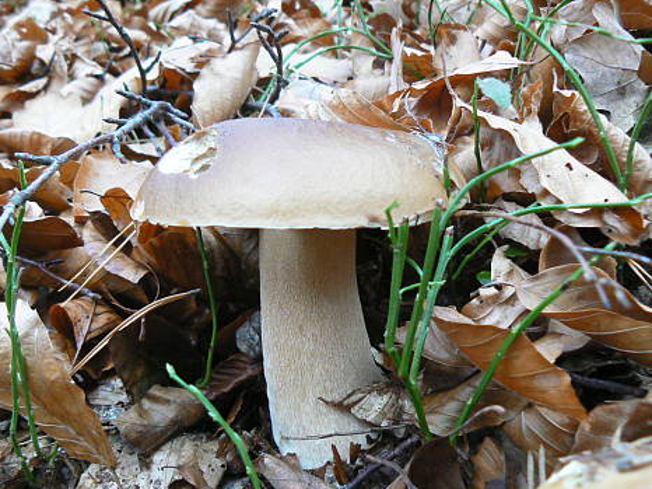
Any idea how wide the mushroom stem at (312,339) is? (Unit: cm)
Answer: about 3.8 centimeters
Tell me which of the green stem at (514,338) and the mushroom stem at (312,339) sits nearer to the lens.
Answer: the green stem
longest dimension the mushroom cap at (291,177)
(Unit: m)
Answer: about 0.090 meters
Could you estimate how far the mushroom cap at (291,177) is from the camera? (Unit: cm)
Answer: about 20.6 centimeters
